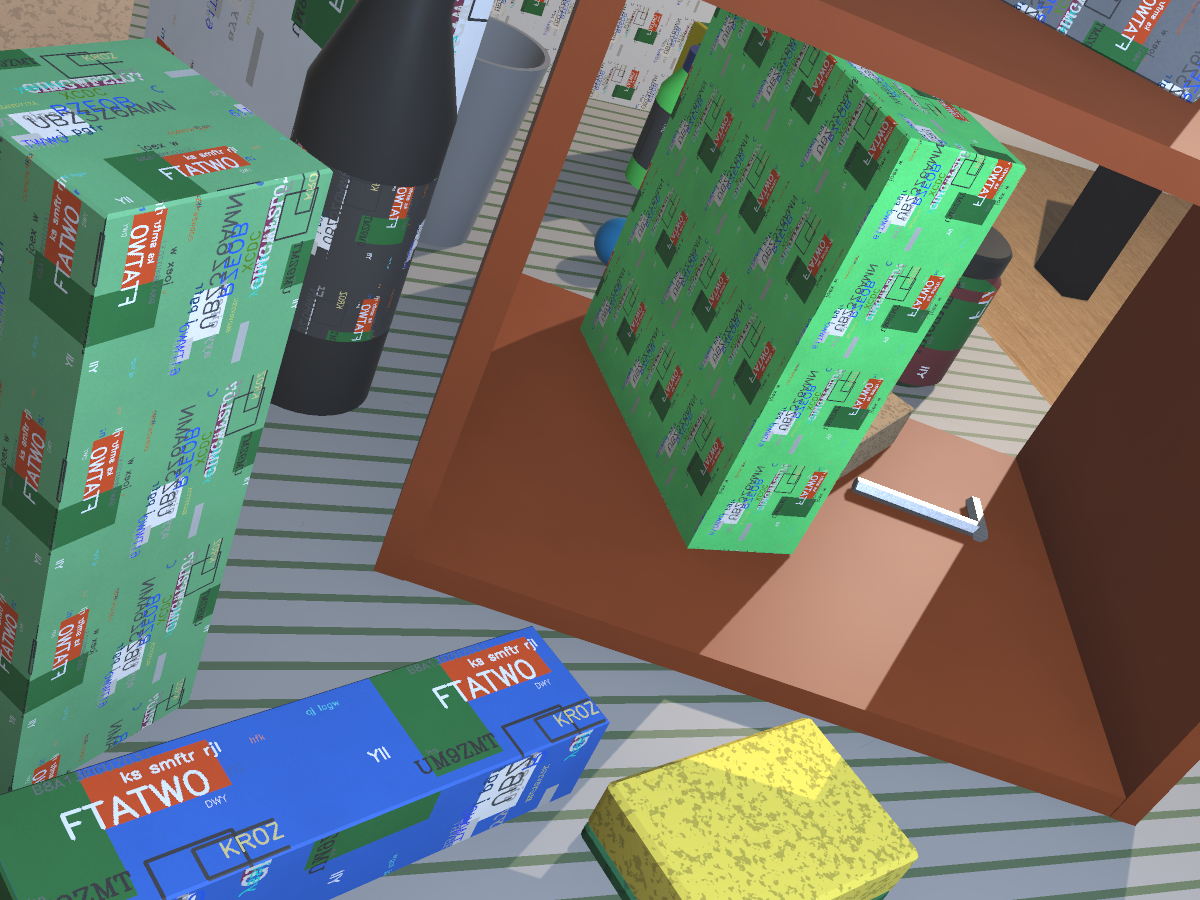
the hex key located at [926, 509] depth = 65 centimeters
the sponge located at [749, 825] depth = 43 centimeters
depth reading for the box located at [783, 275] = 51 centimeters
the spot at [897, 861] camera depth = 44 centimeters
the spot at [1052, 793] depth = 54 centimeters
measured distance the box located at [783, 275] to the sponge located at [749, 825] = 21 centimeters
